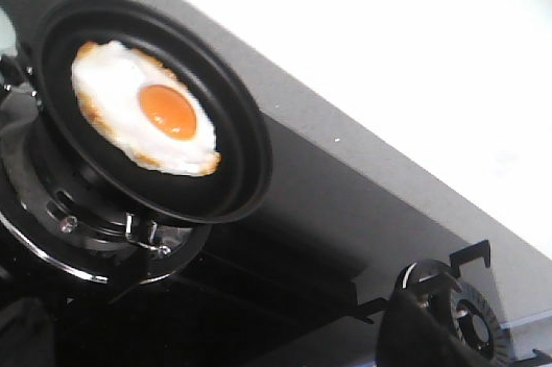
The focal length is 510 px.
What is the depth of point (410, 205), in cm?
66.4
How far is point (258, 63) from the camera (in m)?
0.59
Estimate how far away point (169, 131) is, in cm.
32.2
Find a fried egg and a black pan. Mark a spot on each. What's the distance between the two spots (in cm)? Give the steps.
Fried egg: pixel (132, 98), depth: about 31.7 cm
Black pan: pixel (220, 197), depth: about 33.5 cm
Difference across the image: about 8.1 cm
Depth difference = 33.5 - 31.7 = 1.8 cm
Straight-line distance = sqrt(difference across the image^2 + depth difference^2) = sqrt(8.1^2 + 1.8^2) = 8.3 cm
